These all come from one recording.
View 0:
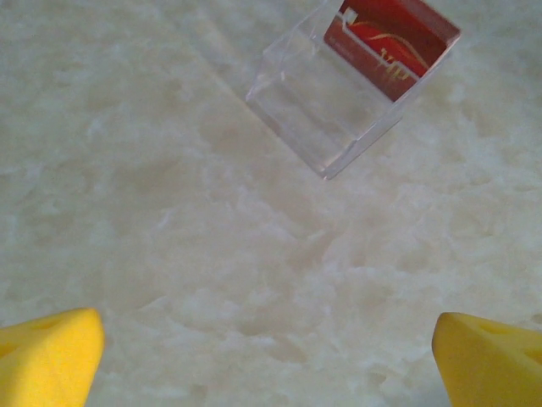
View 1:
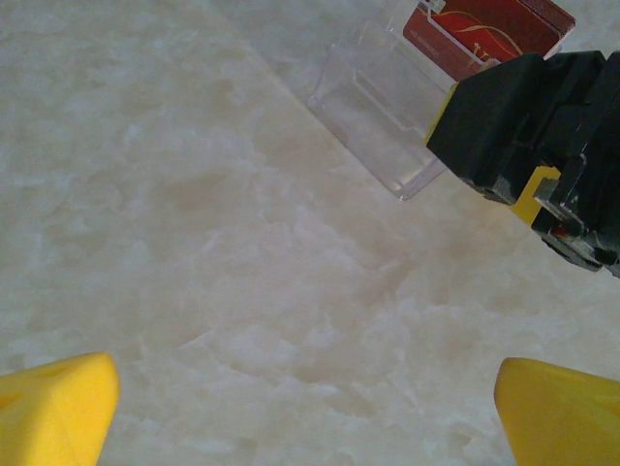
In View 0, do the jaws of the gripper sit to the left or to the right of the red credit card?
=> left
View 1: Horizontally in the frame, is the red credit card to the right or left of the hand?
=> right
